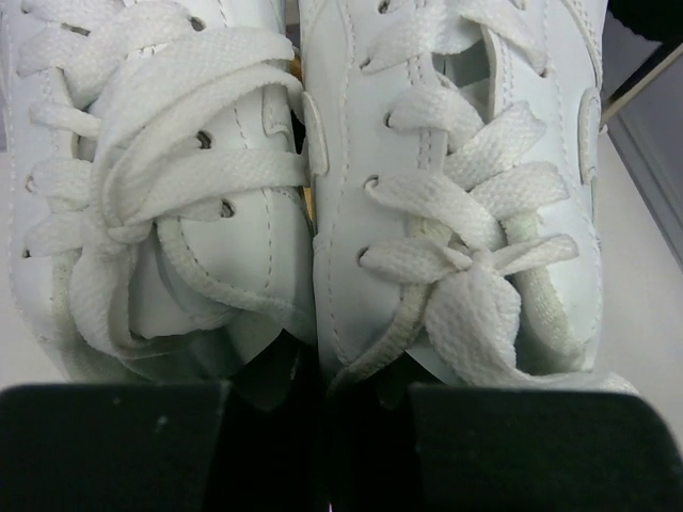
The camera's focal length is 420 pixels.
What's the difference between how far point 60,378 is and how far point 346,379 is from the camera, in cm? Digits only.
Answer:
41.8
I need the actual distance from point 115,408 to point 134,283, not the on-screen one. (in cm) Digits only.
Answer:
6.2
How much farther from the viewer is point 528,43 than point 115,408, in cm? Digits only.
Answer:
5.8
